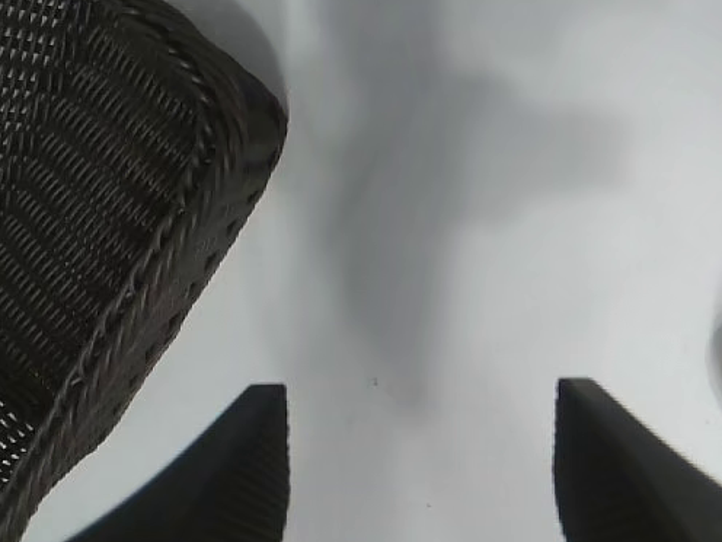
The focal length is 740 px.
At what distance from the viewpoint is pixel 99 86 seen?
0.381 meters

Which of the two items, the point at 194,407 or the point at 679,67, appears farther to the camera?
the point at 194,407

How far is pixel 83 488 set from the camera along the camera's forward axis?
1.376 feet

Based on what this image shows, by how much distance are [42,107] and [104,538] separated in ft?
1.195

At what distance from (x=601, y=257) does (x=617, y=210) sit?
0.066ft

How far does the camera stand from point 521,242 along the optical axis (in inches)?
12.35

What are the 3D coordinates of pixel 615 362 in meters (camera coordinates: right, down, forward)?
(0.104, 0.037, 0.301)

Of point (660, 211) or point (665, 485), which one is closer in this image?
point (665, 485)

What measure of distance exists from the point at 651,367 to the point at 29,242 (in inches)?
12.62

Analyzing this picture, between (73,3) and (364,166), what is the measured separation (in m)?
0.170

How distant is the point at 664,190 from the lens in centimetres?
28.8

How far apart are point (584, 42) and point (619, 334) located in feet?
0.392

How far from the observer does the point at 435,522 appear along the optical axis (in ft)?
1.112

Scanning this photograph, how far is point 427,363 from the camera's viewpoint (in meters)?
0.336

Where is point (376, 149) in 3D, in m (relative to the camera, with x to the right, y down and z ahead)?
(0.007, -0.056, 0.339)

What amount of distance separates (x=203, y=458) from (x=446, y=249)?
0.796ft

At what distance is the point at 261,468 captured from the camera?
10.4cm

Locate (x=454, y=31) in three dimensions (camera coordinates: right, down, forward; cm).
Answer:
(4.1, -10.4, 31.9)

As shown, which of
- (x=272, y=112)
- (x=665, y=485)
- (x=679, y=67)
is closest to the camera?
(x=665, y=485)

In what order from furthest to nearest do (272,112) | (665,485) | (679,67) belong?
(272,112)
(679,67)
(665,485)

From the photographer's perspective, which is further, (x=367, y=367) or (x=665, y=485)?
(x=367, y=367)

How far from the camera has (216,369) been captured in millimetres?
383

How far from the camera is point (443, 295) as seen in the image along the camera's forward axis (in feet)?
1.084
